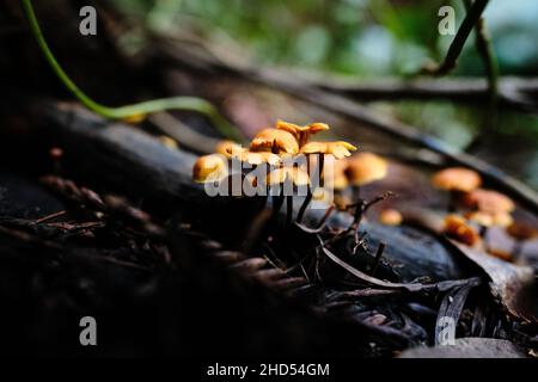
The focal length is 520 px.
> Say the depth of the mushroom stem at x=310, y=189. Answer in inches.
5.4 in.
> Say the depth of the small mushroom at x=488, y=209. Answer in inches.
6.4 in.
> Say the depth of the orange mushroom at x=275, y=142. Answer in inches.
5.0 in.
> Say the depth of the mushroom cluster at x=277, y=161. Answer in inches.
4.9 in.
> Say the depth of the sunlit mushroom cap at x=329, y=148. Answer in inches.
4.9 in.
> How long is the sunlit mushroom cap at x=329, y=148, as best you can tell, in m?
0.013 m.
